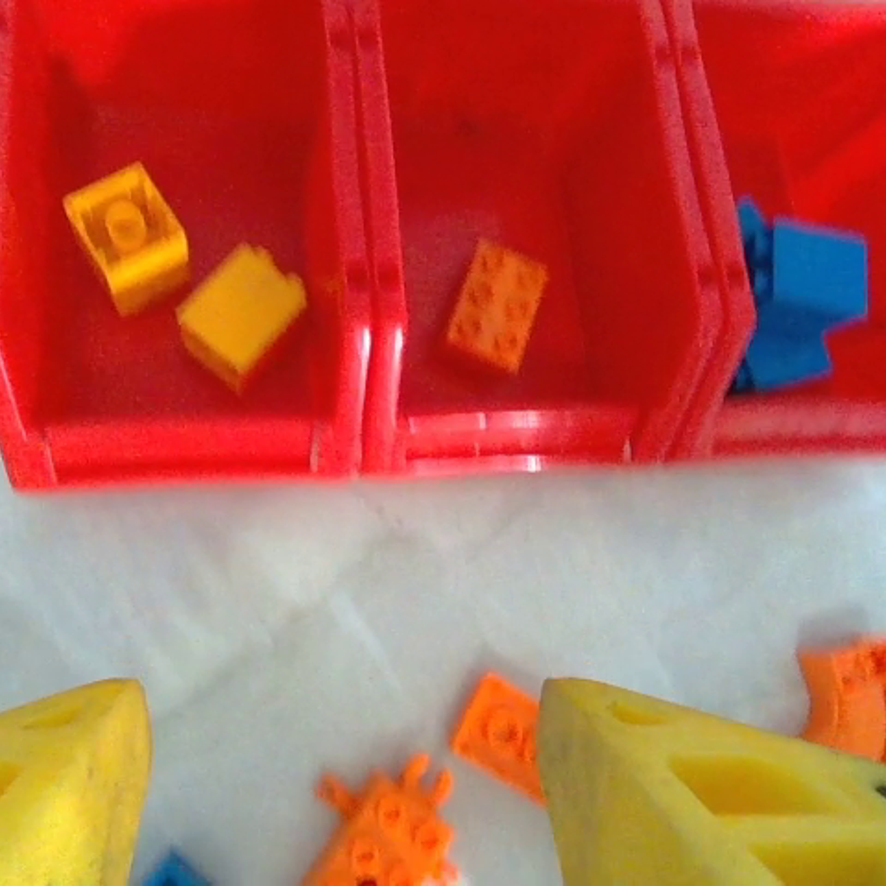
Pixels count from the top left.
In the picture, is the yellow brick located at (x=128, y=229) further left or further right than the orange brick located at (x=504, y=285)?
left
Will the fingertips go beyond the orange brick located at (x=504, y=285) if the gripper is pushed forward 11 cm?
no
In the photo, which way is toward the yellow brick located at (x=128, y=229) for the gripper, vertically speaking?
up
